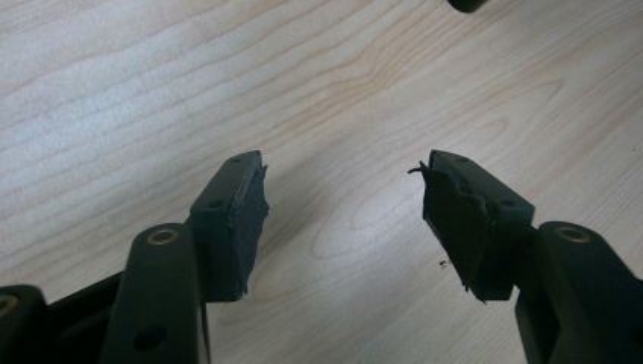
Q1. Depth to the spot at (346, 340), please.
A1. That's 5.6 inches.

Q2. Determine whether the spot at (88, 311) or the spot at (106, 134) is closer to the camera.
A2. The spot at (88, 311) is the nearer one.

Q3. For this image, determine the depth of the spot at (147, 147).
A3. Its depth is about 5.1 inches.

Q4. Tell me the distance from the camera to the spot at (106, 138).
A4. It's about 4.9 inches away.

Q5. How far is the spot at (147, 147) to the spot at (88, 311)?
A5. approx 3.0 inches

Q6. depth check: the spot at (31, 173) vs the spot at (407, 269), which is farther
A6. The spot at (407, 269) is deeper.

